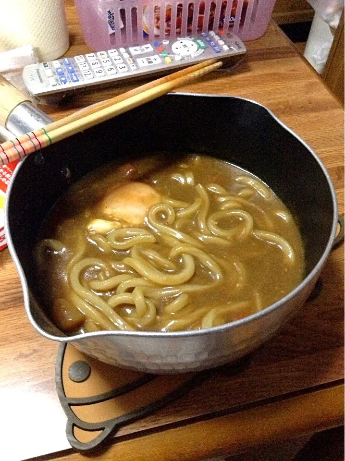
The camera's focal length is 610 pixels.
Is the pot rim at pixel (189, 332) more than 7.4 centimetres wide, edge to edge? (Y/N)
Y.
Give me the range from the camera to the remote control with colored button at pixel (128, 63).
53.2 centimetres.
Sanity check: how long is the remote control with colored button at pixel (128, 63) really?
19.3 centimetres.
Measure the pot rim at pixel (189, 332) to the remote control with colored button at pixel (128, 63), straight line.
30.7 centimetres.
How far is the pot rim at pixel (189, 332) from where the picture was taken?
30.0 centimetres.
